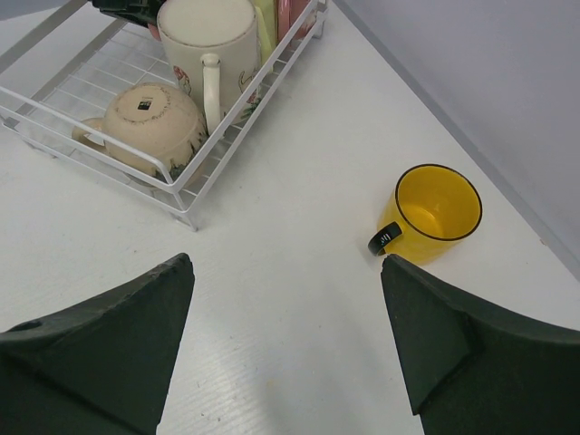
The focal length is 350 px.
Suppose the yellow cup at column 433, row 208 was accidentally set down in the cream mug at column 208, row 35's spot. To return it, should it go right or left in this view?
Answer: right
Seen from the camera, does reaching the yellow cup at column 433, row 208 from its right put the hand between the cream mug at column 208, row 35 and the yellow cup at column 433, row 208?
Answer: no
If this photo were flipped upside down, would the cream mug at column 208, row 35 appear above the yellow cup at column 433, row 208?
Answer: no
